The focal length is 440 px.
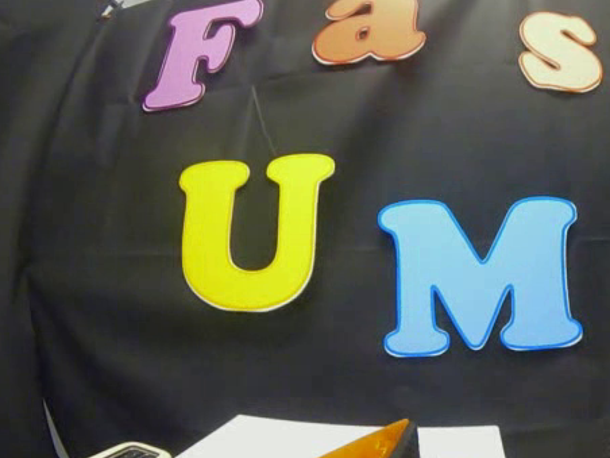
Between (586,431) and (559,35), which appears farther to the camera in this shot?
(559,35)

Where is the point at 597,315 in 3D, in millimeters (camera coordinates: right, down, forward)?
(509, 181, 628)

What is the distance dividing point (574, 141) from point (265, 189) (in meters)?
0.597

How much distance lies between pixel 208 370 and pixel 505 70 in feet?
2.864

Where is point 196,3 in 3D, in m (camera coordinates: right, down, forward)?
(-0.350, -0.609, 0.942)

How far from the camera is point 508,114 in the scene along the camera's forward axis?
2.406 feet

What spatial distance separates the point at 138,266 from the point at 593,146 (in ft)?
3.073

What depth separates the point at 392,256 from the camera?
0.751m

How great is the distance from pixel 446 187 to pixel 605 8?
2.151ft

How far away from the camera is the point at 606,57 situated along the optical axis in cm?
70.1

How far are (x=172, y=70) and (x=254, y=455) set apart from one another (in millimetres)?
845

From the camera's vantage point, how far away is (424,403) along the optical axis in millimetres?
698

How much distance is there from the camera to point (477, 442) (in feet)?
1.579

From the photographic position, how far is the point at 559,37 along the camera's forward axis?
2.410ft

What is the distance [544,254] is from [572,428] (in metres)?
0.381

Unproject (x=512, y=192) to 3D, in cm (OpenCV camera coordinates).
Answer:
(36.8, -7.8, 71.0)

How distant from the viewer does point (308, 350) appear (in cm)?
75.2

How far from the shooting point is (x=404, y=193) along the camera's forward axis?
2.493 ft

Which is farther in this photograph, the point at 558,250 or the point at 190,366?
the point at 190,366

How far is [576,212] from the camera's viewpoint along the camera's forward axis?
0.670 meters
